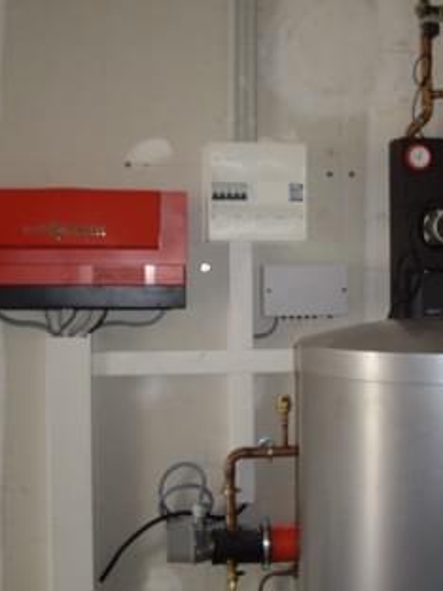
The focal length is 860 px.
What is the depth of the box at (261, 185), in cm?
221.2
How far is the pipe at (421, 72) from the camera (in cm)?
221.4
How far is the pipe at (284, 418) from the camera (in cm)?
221.3
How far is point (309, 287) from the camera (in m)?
2.236
